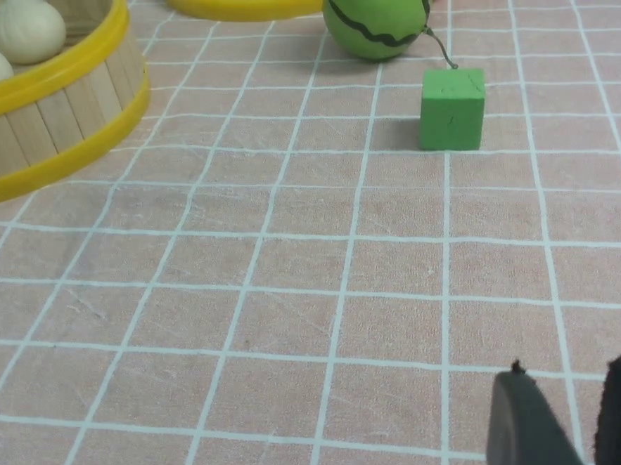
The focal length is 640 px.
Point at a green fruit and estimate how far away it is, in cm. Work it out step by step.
Location: (378, 24)
Edge pixels: (328, 30), (426, 30)
Size in pixels = 426 - 328 = 98 px
Actual size ≈ 7.0 cm
Depth = focal length · actual size / size in pixels = 640 · 7.0 / 98 = 45.7 cm
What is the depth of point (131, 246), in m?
0.348
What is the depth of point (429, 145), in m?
0.387
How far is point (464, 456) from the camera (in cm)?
23.9
